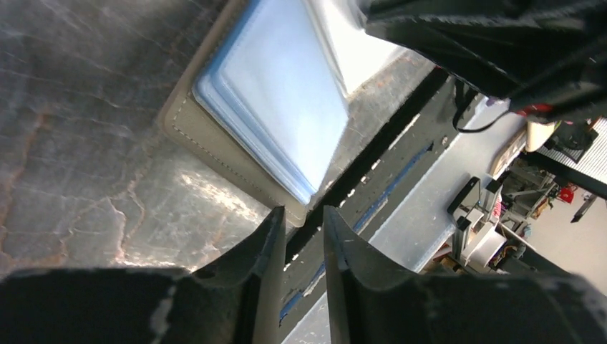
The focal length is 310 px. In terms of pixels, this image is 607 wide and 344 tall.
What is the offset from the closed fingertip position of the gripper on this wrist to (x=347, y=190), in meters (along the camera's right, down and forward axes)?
(0.036, -0.004, 0.125)

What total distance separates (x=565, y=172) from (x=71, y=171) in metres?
4.418

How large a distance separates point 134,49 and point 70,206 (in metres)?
0.067

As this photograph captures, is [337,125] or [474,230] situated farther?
[474,230]

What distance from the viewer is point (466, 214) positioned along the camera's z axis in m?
0.642

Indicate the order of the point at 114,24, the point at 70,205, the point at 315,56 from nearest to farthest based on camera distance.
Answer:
the point at 114,24 → the point at 70,205 → the point at 315,56

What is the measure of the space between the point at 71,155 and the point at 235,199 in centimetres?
8.6

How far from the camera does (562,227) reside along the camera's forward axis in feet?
12.692

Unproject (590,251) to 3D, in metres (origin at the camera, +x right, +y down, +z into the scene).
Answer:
(3.316, 0.923, 3.622)

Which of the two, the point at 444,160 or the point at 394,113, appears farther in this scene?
the point at 444,160

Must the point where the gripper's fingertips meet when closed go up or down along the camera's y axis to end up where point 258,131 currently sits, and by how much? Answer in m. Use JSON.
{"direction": "up", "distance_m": 0.035}

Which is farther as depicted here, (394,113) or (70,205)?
(394,113)

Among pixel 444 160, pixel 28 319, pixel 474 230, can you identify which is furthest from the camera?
pixel 474 230

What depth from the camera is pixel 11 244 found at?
114 millimetres

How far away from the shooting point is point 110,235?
14.0cm

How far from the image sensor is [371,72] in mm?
197

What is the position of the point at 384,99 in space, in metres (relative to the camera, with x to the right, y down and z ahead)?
(0.056, -0.055, 0.230)

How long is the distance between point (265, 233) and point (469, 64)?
0.130 meters

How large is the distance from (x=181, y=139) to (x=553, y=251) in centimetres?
499.4

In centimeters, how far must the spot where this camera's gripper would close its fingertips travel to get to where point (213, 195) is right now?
5.4

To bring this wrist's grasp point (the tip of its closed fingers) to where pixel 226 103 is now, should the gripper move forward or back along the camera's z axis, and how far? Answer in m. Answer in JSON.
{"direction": "back", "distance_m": 0.042}

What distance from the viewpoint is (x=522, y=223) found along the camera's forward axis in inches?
171.58

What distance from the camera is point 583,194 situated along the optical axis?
12.472ft

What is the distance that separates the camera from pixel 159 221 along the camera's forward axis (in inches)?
6.08

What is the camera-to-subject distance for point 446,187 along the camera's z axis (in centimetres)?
48.0

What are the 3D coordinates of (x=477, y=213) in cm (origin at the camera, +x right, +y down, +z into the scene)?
(39.7, 9.4, 72.8)

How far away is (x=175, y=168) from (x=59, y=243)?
0.054 metres
